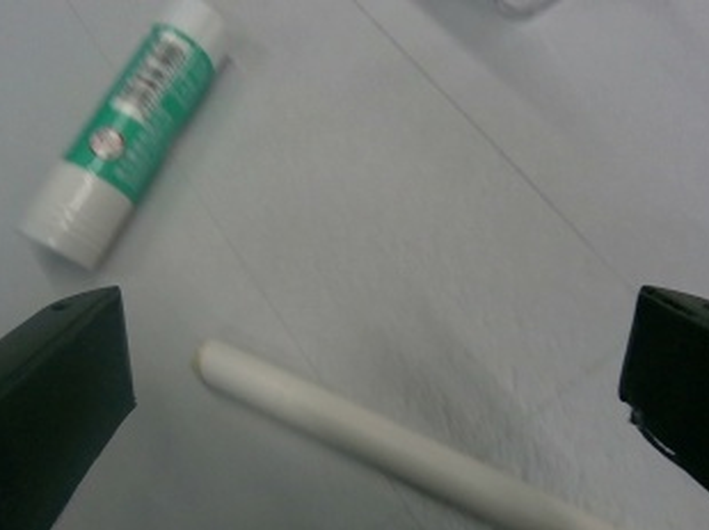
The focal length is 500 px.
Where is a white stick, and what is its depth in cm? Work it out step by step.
Position in the image: (408, 455)
Edge pixels: (411, 481), (429, 442)
Span in pixels = sqrt((429 - 411)^2 + (481 - 442)^2) = 43 px
Physical span: about 1.2 cm
Distance from the camera = focal length * physical span / span in pixels = 500 * 1.2 / 43 = 14.0 cm
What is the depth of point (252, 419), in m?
0.15
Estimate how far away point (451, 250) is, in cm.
15.7
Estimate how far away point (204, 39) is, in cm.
16.5
